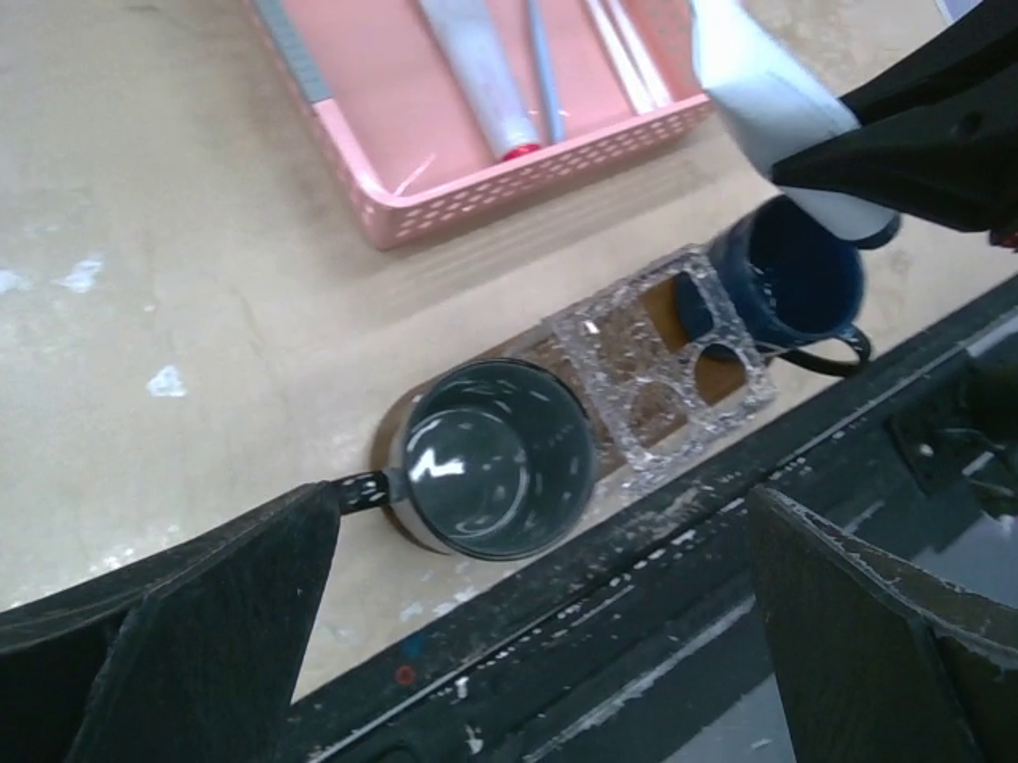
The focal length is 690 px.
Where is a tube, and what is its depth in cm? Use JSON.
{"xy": [477, 59], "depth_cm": 44.0}
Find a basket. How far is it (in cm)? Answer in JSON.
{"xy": [347, 54], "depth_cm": 43.2}
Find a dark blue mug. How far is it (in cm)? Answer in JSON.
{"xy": [791, 271], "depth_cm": 45.4}
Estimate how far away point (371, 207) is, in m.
0.371
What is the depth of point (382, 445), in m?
0.389
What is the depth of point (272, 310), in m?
0.388
